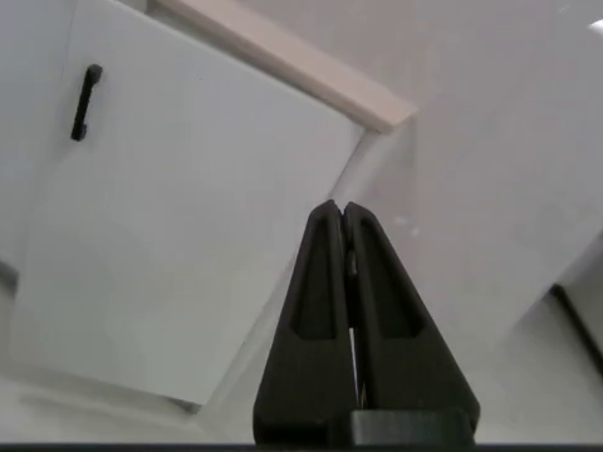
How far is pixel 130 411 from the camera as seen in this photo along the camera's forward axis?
842 millimetres

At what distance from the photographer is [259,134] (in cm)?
62.8

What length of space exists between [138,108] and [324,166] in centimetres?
32.4

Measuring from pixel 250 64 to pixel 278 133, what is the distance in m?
0.116

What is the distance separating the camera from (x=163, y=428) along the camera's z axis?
84.0cm

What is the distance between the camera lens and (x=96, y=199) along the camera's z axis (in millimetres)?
732

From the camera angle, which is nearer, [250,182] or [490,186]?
[250,182]

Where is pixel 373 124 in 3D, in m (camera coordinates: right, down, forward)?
(0.101, -0.141, 0.568)

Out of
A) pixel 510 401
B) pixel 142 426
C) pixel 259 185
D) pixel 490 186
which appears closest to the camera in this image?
pixel 259 185

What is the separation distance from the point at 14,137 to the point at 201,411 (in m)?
0.696

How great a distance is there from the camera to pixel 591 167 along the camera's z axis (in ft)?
3.273

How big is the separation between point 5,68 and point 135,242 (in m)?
0.435

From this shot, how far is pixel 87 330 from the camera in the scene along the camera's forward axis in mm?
828

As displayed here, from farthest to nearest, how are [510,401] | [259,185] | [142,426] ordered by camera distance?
1. [510,401]
2. [142,426]
3. [259,185]

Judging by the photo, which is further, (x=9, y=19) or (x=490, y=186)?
(x=490, y=186)

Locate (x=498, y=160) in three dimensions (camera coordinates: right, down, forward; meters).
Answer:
(0.523, -0.175, 1.065)

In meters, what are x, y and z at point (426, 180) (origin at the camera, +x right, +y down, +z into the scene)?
(0.353, -0.129, 1.141)

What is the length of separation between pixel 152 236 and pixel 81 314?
0.790 ft

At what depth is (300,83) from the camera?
59.4cm

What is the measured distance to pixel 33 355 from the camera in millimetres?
847

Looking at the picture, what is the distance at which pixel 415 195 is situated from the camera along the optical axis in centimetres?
116.2

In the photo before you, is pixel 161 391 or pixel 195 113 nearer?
pixel 195 113

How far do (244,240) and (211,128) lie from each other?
189mm
